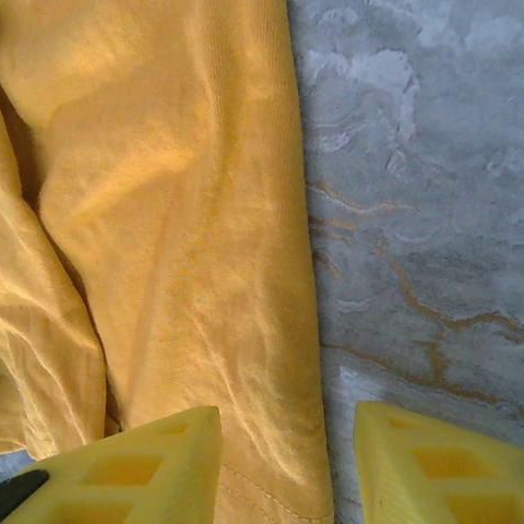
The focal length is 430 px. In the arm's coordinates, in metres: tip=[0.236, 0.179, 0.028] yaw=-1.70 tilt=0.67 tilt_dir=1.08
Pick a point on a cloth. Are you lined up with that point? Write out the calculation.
Cloth: at (124, 273)
Going straight down, the gripper lands at: (315, 401)
Error right in the picture ~ -0.073 m
Error up in the picture ~ 0.022 m
Picture right, in the arm's axes = (cos(yaw), sin(yaw)) = (cos(-1.70), sin(-1.70)) = (-0.129, -0.992)
Picture up, in the arm's axes = (-sin(yaw), cos(yaw)) = (0.992, -0.129)
Move = error right * picture right + error up * picture up = -0.073 * (-0.129, -0.992) + 0.022 * (0.992, -0.129) = (0.031, 0.070) m
New position = tip + move = (0.236, 0.179) + (0.031, 0.070) = (0.267, 0.249) m
Length of the move = sqrt(0.031**2 + 0.070**2) = 0.077 m
Lined up (within 0.02 m)? 0.077 >= 0.02, so no
